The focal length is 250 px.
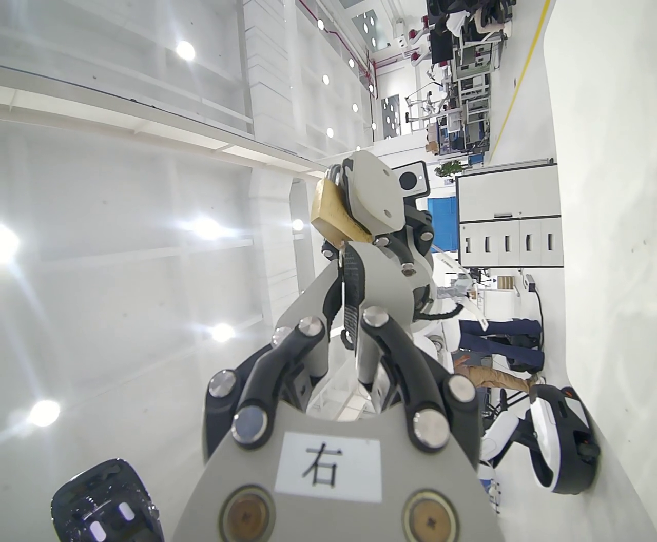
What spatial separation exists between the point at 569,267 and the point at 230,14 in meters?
7.15

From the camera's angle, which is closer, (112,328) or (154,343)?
(112,328)

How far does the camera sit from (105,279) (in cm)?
357.2

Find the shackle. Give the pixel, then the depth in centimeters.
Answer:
(335,175), 14.2 centimeters

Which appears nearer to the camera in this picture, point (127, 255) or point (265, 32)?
point (127, 255)

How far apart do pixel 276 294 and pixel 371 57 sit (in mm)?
6825

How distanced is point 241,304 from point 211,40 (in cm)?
533.2

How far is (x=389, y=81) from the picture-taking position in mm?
6320

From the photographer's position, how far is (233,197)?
5068 millimetres

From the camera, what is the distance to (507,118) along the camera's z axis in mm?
3461

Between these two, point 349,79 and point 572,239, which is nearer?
point 572,239

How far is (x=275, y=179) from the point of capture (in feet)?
17.20

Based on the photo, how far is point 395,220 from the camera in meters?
0.15

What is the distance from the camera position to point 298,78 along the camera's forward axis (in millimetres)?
5554

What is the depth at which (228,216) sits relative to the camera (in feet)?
16.46

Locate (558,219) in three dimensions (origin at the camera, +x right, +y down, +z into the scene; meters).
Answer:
(1.602, -0.248, 1.612)

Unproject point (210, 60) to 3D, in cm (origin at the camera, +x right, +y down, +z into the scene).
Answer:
(-231.5, -385.9, 461.4)

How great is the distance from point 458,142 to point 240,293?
18.532ft
